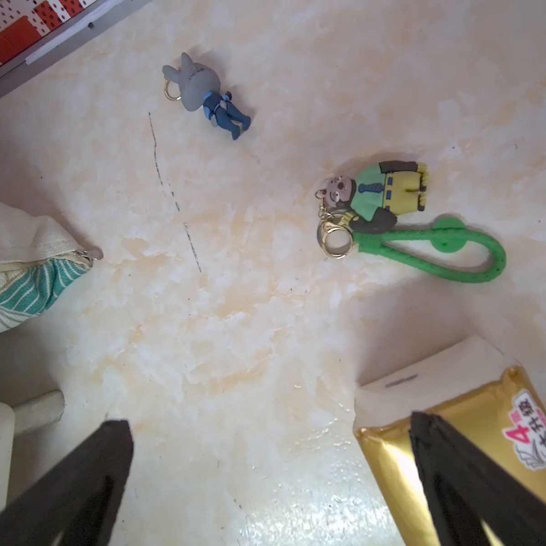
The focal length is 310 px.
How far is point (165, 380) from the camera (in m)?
0.259
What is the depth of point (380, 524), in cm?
20.8
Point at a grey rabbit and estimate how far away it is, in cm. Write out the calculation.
Location: (198, 80)
Edges: (189, 110), (220, 87)
Apparent span = sqrt((220 - 189)**2 + (110 - 87)**2) = 39 px
Physical span ~ 3.1 cm
Depth = focal length * physical span / apparent span = 310 * 3.1 / 39 = 24.6 cm
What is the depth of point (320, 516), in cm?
21.9
